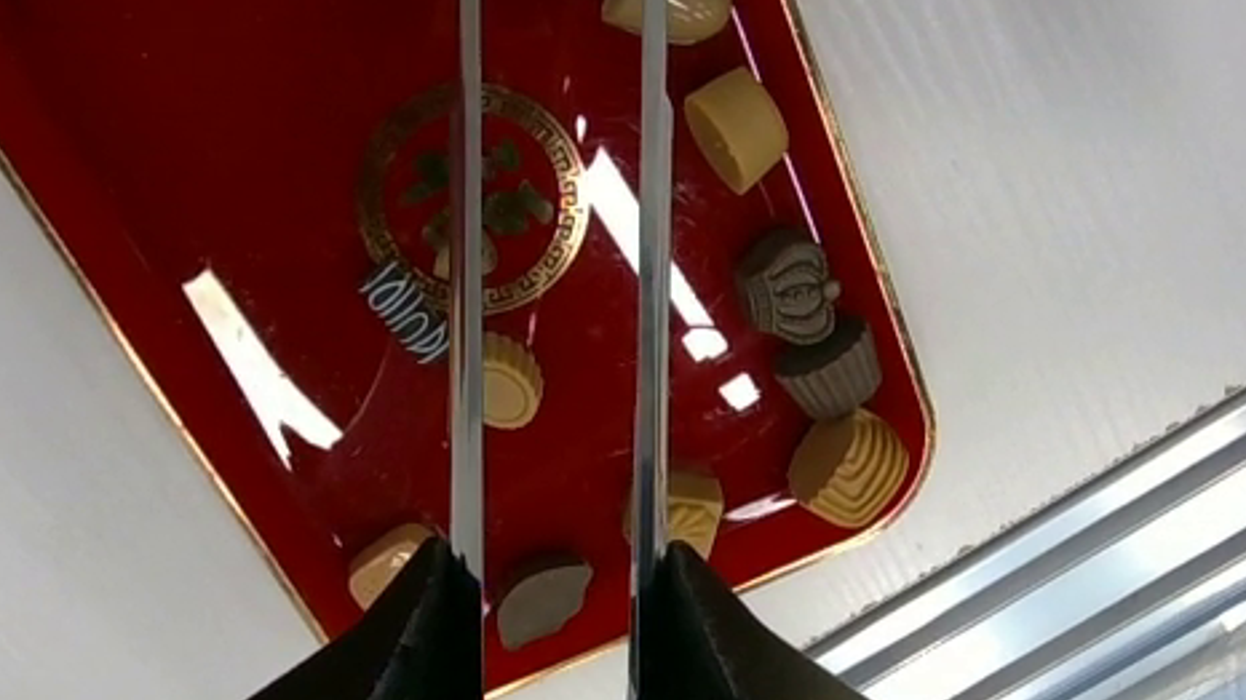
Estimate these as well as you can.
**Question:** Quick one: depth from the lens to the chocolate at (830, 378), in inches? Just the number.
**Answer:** 10.1

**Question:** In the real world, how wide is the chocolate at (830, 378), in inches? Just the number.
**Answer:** 0.9

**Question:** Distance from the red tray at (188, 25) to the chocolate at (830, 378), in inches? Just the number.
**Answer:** 6.7

